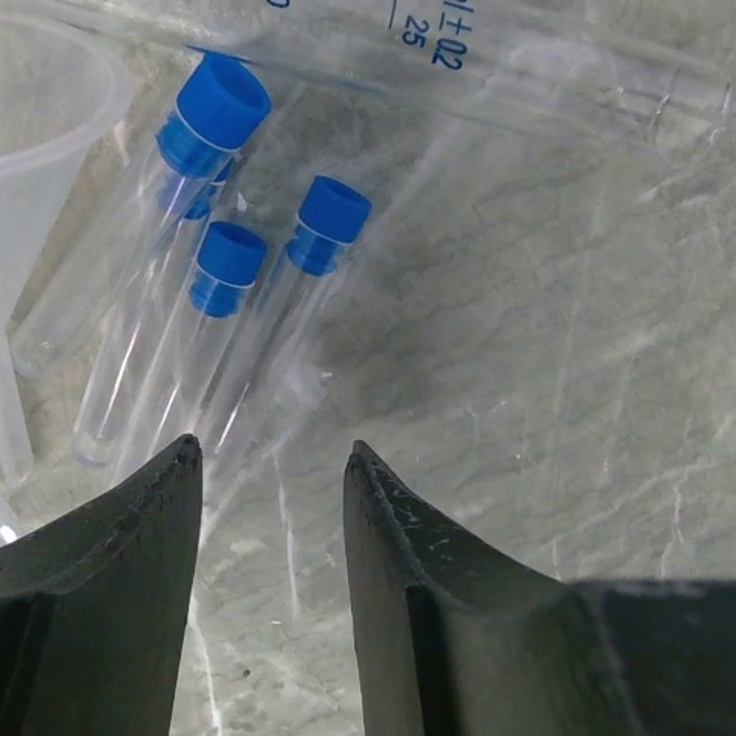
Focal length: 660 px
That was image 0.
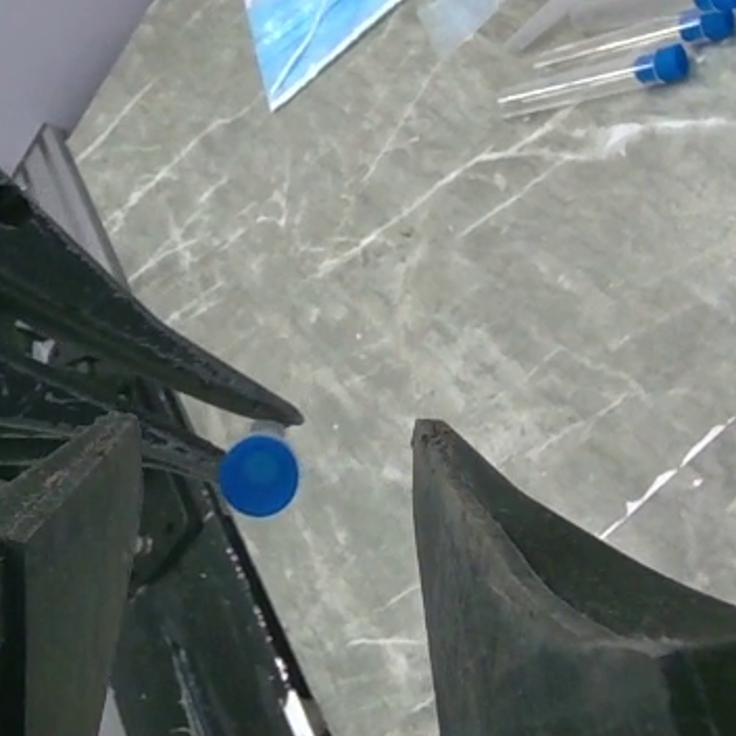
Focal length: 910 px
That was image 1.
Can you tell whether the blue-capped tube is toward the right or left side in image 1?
Right.
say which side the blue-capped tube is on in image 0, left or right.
Left.
